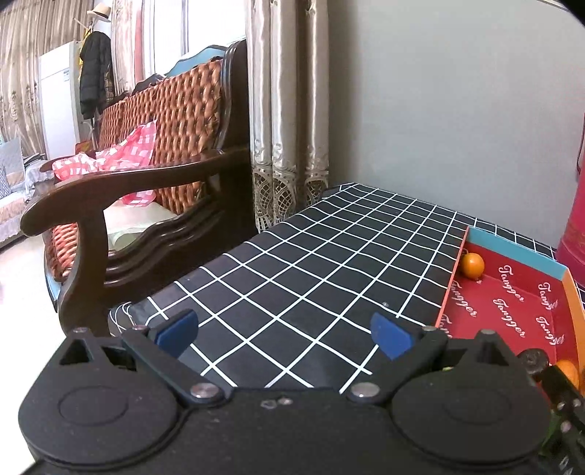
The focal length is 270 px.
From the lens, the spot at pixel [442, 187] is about 49.8 cm away.
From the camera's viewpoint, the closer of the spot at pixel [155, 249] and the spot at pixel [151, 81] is the spot at pixel [155, 249].
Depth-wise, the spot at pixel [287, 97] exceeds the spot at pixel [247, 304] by 24.0 cm.
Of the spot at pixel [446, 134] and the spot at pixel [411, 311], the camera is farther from the spot at pixel [446, 134].
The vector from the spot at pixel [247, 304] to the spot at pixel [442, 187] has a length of 47.3 cm.
